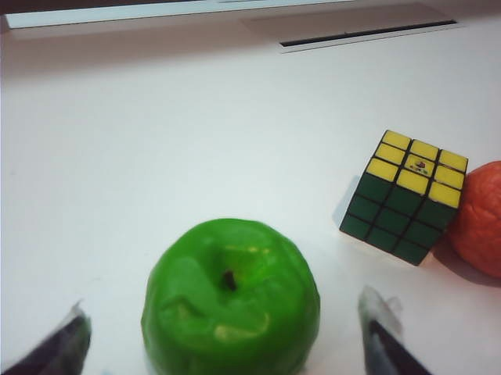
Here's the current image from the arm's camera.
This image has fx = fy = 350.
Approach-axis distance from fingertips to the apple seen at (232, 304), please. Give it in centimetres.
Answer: 3.2 centimetres.
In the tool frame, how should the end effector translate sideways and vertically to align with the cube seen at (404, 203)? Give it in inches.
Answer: Right by 3.8 inches, then down by 1.3 inches.
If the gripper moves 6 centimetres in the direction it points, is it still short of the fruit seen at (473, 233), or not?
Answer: Yes.
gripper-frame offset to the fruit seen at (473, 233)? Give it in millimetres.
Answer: Right by 140 millimetres, then down by 50 millimetres, then forward by 113 millimetres.
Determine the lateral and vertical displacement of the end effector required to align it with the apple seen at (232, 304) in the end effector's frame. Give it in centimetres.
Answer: Left by 0.1 centimetres, then down by 2.4 centimetres.
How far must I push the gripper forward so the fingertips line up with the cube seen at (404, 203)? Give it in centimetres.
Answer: 12.1 centimetres.
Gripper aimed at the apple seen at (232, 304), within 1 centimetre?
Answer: No.
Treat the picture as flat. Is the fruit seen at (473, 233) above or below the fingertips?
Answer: Above.
